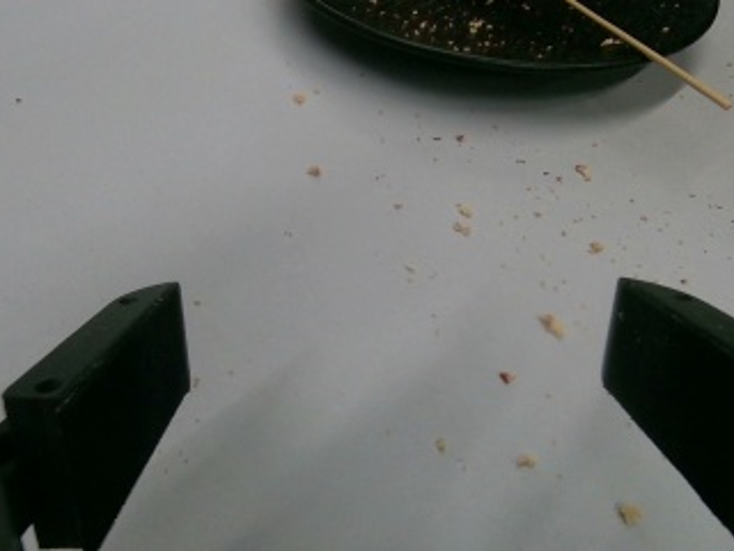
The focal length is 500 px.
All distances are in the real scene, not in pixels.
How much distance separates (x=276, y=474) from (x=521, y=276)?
0.09 meters

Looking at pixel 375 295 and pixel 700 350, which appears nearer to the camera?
pixel 700 350

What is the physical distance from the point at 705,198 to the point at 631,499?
11.8 cm

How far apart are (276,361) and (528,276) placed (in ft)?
0.27

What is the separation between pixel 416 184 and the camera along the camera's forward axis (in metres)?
0.17

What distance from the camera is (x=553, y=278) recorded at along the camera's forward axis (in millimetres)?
157

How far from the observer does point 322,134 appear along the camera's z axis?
0.614 feet

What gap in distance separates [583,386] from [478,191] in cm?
7.4

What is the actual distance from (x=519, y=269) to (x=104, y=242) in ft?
0.42

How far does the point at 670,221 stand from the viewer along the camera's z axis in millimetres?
175

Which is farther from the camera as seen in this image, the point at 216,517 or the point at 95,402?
the point at 216,517

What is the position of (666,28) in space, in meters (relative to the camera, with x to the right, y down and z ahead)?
(0.126, -0.104, 0.214)

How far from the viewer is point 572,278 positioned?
0.517ft

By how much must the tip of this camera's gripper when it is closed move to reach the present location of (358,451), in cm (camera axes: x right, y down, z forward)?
(-0.6, 3.5, 0.8)

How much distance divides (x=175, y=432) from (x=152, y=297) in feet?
0.16

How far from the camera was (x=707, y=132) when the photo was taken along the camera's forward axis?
20.7 centimetres

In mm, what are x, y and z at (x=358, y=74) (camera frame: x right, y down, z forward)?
(-4, -85, 211)

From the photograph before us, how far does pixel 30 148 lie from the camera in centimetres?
17.0

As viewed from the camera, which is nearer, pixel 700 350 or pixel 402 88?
pixel 700 350

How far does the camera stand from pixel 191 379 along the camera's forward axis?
12.7 cm

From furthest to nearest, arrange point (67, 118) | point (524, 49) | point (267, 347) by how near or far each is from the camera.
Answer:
point (524, 49) → point (67, 118) → point (267, 347)

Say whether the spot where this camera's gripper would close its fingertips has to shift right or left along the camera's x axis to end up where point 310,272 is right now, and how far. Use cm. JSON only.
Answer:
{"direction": "left", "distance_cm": 2.1}

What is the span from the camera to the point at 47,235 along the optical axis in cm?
14.9

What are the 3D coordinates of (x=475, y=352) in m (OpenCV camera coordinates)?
(0.030, 0.021, 0.140)

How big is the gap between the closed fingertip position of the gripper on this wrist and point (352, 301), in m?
0.03

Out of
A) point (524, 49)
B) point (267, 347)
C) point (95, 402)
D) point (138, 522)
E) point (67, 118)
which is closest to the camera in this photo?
point (95, 402)

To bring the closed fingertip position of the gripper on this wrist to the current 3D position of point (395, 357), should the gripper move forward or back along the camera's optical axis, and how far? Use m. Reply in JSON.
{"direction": "forward", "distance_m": 0.023}
